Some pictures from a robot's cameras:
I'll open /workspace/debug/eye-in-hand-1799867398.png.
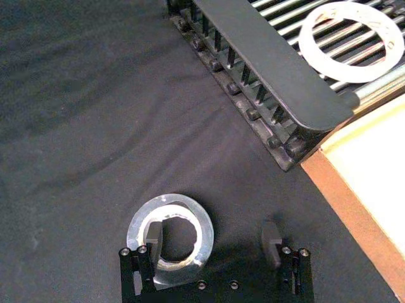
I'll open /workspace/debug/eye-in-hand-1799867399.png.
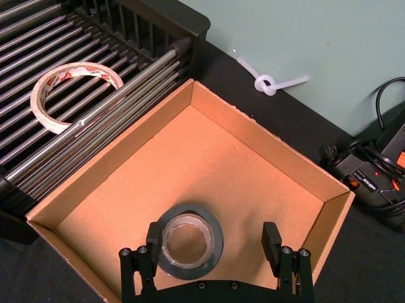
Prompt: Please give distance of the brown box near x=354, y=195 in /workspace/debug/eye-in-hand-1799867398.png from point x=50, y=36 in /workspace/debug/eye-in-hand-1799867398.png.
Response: 0.331 m.

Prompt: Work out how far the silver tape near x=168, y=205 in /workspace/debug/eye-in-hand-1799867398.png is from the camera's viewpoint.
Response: 0.183 m.

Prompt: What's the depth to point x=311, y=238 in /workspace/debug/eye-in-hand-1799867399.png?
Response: 0.235 m.

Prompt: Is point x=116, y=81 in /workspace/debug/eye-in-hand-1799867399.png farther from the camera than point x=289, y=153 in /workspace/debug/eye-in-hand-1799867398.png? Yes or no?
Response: Yes.

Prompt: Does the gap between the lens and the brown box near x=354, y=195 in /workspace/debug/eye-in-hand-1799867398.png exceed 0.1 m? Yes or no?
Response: Yes.

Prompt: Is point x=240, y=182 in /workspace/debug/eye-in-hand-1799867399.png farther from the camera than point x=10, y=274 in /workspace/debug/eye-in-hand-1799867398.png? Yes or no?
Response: Yes.

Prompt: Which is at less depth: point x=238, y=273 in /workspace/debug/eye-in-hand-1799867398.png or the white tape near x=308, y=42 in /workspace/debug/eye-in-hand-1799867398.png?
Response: Point x=238, y=273 in /workspace/debug/eye-in-hand-1799867398.png.

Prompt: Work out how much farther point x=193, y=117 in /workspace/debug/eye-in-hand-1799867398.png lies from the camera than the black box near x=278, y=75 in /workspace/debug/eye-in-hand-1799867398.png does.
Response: 0.089 m.

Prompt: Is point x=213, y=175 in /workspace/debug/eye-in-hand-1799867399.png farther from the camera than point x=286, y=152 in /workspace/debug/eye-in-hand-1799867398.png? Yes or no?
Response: Yes.

